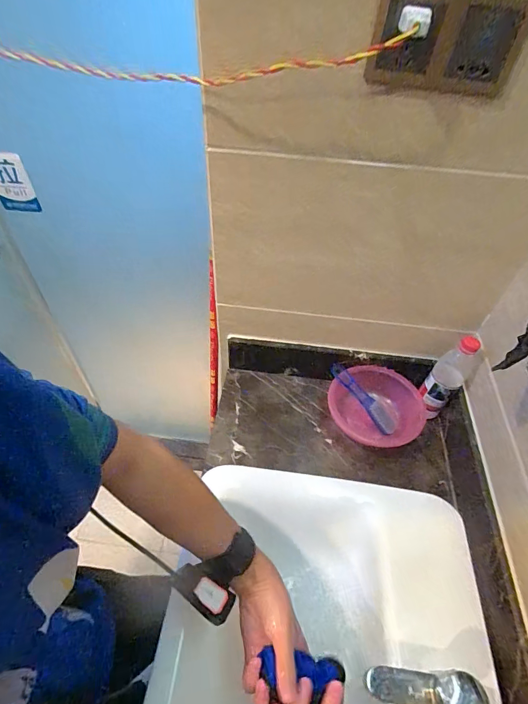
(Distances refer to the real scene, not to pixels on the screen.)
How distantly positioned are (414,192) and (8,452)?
0.621m

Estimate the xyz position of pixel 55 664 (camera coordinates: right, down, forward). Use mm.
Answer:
(-252, 379, 427)

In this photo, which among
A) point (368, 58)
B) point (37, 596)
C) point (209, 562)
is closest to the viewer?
point (37, 596)

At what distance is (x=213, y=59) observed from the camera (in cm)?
59.0

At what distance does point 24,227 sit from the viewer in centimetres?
82.1

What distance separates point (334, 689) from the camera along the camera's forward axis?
349mm

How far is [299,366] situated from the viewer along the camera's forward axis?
0.877 metres

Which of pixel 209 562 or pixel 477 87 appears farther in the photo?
pixel 477 87

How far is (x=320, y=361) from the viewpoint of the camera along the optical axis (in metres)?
0.863

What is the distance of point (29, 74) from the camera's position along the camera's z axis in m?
0.568

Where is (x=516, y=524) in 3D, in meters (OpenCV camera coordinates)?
(0.385, 0.264, 0.561)

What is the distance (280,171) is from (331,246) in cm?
16.3

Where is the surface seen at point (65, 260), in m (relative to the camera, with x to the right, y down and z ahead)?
(-0.465, -0.211, 0.891)

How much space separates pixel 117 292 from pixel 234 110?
0.584 meters

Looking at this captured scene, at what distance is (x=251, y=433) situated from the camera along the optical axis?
0.803 metres

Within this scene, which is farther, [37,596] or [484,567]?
[484,567]

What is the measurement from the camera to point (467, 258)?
25.77 inches

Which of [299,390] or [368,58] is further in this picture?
[299,390]

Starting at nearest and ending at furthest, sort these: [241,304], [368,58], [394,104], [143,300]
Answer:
[368,58]
[394,104]
[241,304]
[143,300]

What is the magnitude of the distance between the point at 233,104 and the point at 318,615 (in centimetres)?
77.2

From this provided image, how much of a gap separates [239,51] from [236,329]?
0.468 metres

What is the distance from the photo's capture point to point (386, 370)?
0.839 metres

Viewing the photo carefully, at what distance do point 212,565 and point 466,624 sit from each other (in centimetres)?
37.2
